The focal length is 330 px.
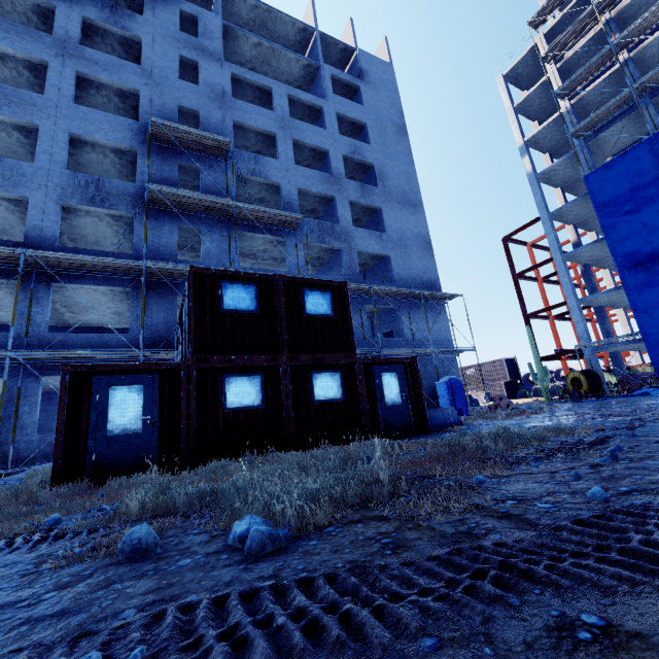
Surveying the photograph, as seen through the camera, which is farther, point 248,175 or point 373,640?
point 248,175

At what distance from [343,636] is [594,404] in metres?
21.6

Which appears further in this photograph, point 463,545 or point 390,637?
point 463,545

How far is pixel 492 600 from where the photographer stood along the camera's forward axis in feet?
4.77

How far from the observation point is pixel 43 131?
15.6 meters

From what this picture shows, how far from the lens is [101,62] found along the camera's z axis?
58.7ft

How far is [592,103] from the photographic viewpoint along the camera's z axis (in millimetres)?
27438

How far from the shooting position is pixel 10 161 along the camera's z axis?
576 inches

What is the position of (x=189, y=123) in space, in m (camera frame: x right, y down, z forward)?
(-9.04, -13.37, 21.34)

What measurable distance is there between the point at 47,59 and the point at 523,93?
40.7 metres

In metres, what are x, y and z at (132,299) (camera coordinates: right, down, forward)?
(-9.16, -1.41, 15.31)

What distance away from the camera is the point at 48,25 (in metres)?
18.8

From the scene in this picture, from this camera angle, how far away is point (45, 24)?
1877cm

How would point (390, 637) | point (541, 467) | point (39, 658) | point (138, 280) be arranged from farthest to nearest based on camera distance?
1. point (138, 280)
2. point (541, 467)
3. point (39, 658)
4. point (390, 637)

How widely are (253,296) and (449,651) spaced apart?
29.4 ft

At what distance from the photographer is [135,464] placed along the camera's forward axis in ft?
23.3

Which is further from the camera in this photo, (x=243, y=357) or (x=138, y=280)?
(x=138, y=280)

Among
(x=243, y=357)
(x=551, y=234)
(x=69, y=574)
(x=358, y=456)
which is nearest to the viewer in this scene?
(x=69, y=574)

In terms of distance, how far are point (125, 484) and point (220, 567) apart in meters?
5.08

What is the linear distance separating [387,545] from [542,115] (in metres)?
43.7

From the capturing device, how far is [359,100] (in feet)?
94.4

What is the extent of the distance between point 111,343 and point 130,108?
50.1 ft

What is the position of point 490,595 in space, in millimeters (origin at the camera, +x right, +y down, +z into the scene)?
(723, 1194, 1479)
